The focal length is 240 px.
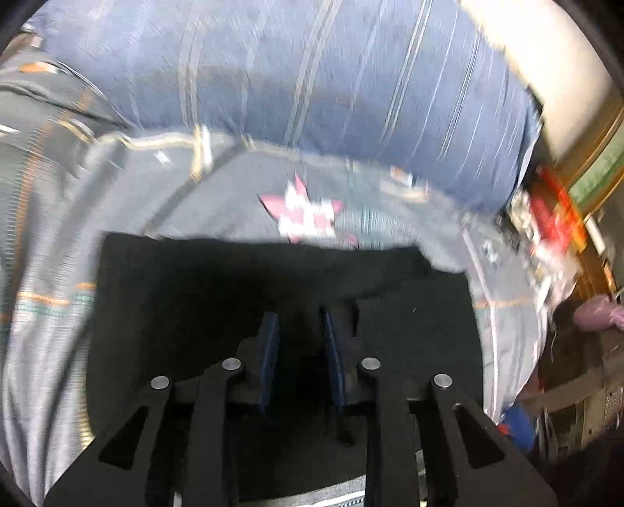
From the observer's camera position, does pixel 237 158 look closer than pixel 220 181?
No

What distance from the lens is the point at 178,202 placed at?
191mm

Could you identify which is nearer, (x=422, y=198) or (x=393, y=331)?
(x=393, y=331)

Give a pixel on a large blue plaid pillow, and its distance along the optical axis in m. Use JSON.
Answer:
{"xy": [312, 78], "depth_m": 0.261}

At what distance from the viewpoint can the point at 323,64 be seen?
248 mm

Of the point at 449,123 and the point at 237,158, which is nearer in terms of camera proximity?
the point at 237,158

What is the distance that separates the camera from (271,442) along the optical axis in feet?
0.330

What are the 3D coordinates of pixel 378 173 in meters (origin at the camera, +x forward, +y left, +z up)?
(0.384, -0.133, 0.142)

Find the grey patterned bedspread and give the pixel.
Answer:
(50, 242)

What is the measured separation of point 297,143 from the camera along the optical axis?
0.337m

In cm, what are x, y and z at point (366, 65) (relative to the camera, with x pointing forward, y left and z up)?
(26.0, -9.5, 27.8)

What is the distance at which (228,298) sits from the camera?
13.6 centimetres

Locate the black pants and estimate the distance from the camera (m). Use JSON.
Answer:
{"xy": [187, 296], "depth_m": 0.126}

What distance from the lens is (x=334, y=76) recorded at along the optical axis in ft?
0.866

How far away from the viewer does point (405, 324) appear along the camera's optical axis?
0.169 metres

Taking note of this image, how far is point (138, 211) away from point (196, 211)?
53 millimetres

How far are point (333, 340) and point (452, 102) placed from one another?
1.622 feet

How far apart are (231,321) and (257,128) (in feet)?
0.906

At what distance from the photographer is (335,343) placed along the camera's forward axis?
0.089 m

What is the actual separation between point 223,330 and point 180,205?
0.125 m
